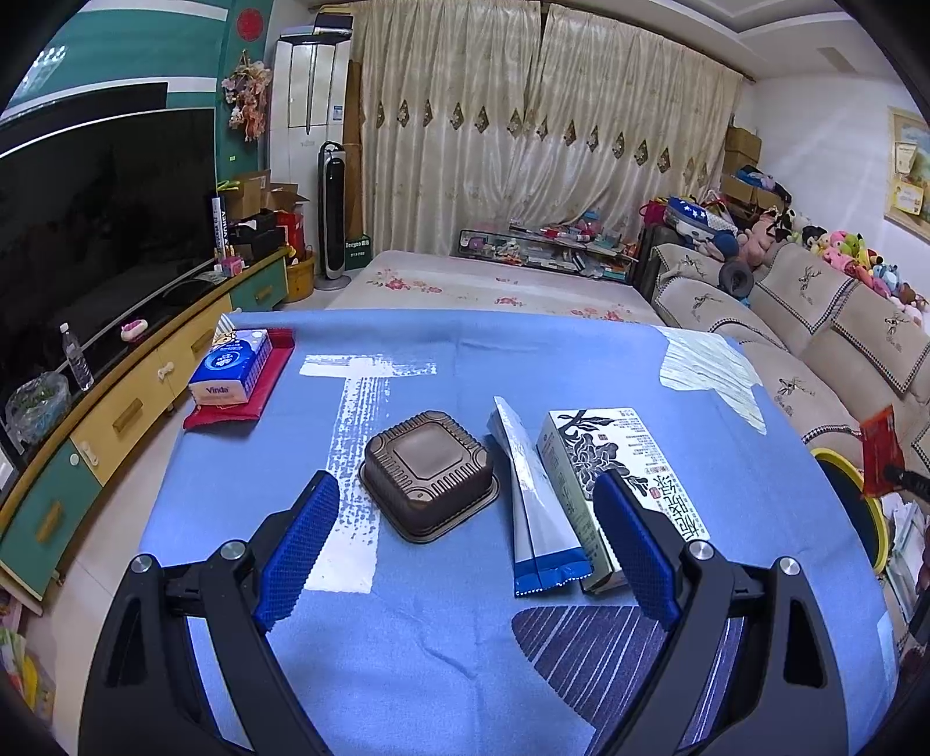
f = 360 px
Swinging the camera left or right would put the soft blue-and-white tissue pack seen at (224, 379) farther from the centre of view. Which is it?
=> right
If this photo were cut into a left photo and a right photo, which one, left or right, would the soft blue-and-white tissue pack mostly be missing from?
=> right
